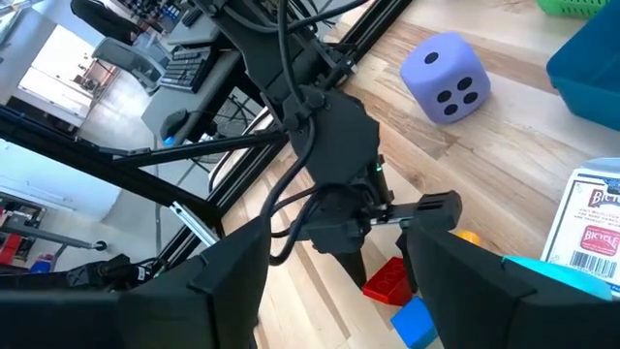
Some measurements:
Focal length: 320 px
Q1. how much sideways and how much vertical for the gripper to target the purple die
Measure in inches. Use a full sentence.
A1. The sideways and vertical offset from the gripper's axis to the purple die is 5.5 inches right and 1.4 inches up.

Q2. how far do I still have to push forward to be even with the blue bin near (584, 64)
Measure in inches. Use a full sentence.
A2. Looking down the gripper's axis, the fingertips are behind the blue bin by 9.0 inches.

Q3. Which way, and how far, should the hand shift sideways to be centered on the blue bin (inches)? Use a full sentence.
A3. The left/right displacement of the blue bin relative to the tool tip is 10.1 inches right.

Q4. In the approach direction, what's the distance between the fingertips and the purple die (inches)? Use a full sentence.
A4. In the gripper's forward direction, the gap from the tips to the purple die measures 10.8 inches.

